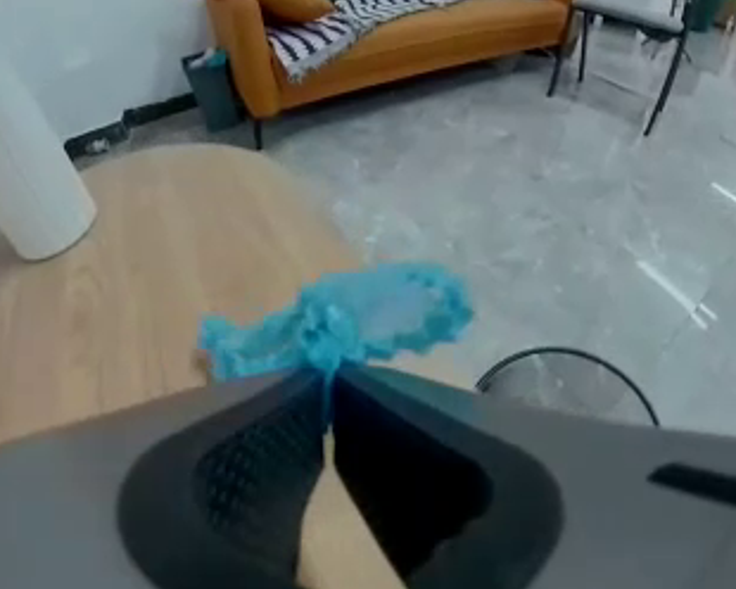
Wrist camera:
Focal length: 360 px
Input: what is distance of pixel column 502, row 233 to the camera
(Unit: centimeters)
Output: Its depth is about 90 cm.
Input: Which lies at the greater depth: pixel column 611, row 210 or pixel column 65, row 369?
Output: Looks like pixel column 611, row 210.
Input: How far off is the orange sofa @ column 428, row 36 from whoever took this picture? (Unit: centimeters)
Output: Maybe 106 cm.
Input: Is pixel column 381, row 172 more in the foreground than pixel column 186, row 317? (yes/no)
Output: no
